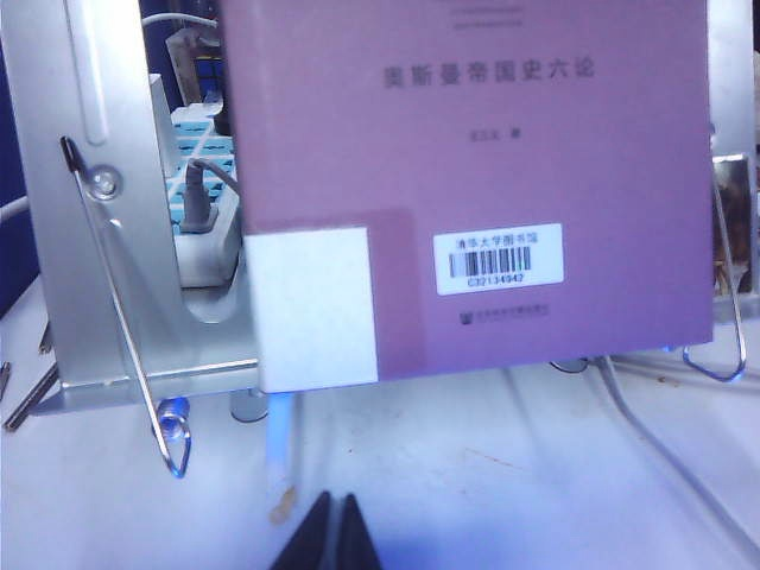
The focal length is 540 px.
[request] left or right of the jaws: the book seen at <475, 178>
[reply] Right.
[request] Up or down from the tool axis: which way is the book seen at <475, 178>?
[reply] Up.
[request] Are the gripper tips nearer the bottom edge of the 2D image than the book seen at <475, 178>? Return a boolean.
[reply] True.
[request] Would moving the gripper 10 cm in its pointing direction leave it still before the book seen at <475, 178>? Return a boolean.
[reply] False
